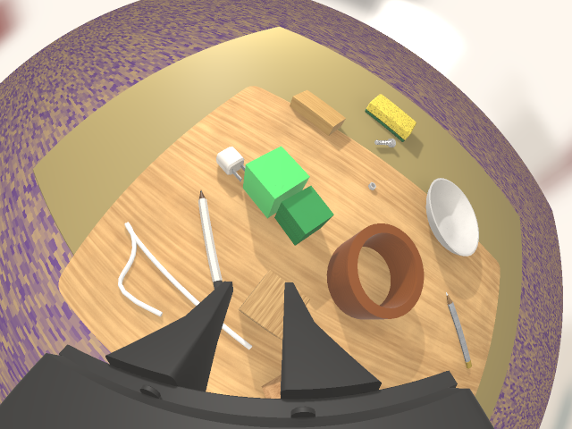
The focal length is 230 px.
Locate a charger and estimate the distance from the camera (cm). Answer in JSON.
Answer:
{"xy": [231, 162], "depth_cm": 24.2}

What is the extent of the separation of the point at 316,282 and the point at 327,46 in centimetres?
255.4

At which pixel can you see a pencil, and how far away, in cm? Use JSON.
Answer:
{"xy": [209, 241], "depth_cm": 21.3}

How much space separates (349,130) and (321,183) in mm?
126

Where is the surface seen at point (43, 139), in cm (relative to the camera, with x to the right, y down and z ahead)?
(-162.2, -49.9, 82.8)

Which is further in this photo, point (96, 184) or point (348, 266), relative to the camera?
point (96, 184)

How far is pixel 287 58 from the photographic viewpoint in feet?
1.331

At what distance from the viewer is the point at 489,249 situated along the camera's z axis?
32.3 cm

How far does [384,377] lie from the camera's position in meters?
0.196

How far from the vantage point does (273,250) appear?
0.764 ft

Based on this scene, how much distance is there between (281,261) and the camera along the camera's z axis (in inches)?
9.07

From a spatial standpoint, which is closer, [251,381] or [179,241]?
[251,381]

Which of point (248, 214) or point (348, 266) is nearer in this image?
point (348, 266)

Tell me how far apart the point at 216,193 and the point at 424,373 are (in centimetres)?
34.7

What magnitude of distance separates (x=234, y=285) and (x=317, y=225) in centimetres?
9.9

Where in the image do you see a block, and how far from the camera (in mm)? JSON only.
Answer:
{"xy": [273, 180], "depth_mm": 214}

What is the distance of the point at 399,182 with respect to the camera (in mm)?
319

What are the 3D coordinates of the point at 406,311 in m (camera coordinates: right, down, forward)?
(0.117, 0.094, 0.185)

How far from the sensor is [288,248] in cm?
23.7

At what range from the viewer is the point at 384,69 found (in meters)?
2.018

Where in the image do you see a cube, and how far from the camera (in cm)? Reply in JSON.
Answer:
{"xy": [268, 304], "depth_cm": 17.0}
